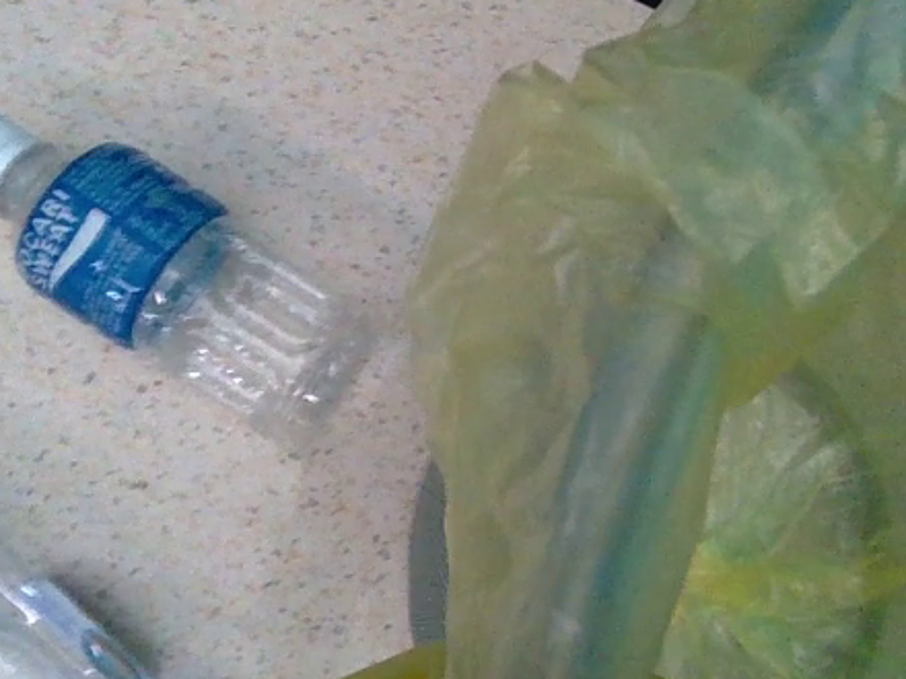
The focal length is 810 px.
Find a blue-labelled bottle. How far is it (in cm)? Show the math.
Location: (136, 249)
Endpoints: (104, 334), (199, 190)
Span in the image = sqrt((199 - 104)^2 + (334 - 190)^2) = 173 px
True span ≈ 6.0 cm
Distance from the camera = focal length * true span / span in the image = 810 * 6.0 / 173 = 28.1 cm
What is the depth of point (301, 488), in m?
0.332
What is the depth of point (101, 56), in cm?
33.2
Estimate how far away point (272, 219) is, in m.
0.339
